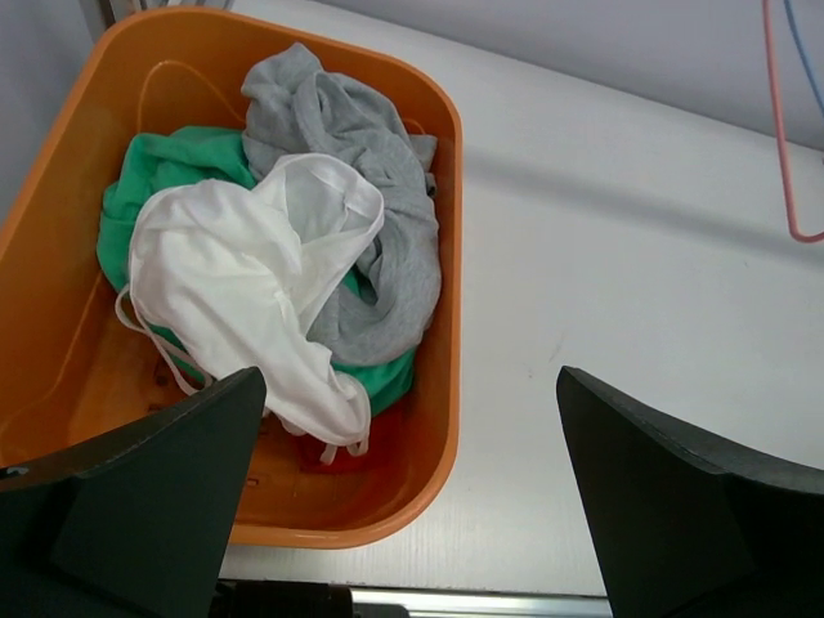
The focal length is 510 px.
How far ahead of the fingertips, in the direction they point, is the orange basket at column 448, row 348? (Unit: millimeters) Number only. Answer: 114
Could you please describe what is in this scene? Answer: An orange plastic bin holding crumpled white, grey and green fabric items sits on a white surface. Two dark gripper fingers reach in from the bottom of the view, one of them over the bin. Part of a pink cord and a blue cord can be seen at the upper right.
Do we move right or left to line up with the orange basket at column 448, row 348? Answer: right
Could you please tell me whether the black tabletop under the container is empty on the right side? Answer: The tabletop is actually white rather than black, and its right side is mostly clear.
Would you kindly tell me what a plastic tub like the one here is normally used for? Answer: It is normally used for holding, storing or carrying items such as laundry.
